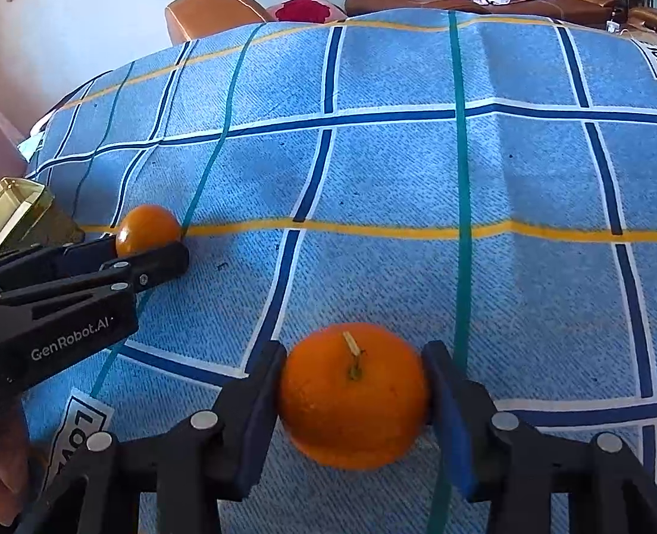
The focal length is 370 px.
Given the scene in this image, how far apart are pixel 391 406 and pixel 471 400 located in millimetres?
20

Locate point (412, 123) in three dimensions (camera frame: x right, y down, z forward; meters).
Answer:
(0.047, -0.081, 0.191)

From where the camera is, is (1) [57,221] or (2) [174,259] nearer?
(2) [174,259]

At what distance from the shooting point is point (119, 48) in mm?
1746

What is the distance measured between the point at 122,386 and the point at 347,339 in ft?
0.380

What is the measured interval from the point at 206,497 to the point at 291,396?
41 millimetres

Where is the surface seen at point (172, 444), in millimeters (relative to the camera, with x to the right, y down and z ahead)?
(-33, 37, 65)

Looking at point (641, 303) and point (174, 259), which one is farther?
point (174, 259)

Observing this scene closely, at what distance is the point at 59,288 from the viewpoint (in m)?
0.114

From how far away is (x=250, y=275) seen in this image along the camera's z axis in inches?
6.62

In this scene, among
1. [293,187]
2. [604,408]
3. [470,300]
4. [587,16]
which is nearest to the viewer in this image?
[604,408]

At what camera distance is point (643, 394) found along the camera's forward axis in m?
0.089

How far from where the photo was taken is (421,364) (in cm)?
10.1

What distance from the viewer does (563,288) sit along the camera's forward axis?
125 mm

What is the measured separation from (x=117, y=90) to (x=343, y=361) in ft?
1.163

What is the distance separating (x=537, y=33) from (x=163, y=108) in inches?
11.33

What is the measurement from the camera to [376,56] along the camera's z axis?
19.9 cm

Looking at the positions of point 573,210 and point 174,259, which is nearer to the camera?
point 573,210

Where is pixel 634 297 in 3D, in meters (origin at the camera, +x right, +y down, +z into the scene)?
(0.125, 0.014, 0.111)

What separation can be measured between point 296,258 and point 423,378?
8.8cm

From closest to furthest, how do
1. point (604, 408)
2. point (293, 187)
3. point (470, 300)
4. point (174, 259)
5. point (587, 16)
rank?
point (604, 408)
point (470, 300)
point (174, 259)
point (293, 187)
point (587, 16)

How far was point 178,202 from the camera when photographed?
0.711 ft

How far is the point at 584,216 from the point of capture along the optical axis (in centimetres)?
13.8
